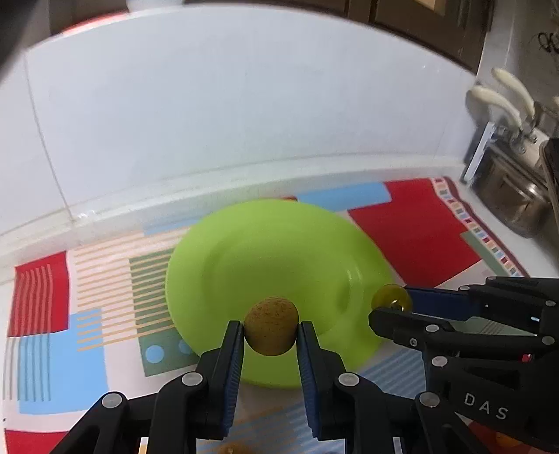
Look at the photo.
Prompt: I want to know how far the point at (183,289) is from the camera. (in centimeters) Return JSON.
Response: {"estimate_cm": 22.2}

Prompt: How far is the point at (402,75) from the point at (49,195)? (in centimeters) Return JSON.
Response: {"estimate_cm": 46.0}

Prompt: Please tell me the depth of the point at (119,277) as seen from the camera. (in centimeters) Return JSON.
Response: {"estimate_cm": 24.0}

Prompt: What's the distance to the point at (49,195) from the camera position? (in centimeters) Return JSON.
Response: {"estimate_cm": 21.2}

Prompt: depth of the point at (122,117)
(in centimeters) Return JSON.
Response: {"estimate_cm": 21.0}

